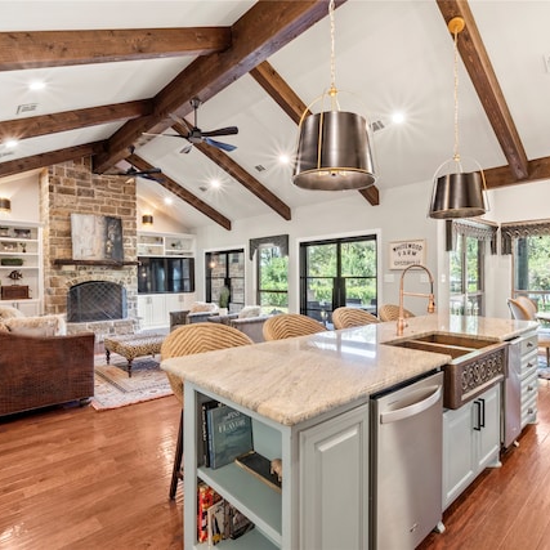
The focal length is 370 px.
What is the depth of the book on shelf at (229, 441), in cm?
162.7
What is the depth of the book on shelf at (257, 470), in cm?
158.1
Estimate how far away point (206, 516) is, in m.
1.564
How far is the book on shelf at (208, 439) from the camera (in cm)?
159.9
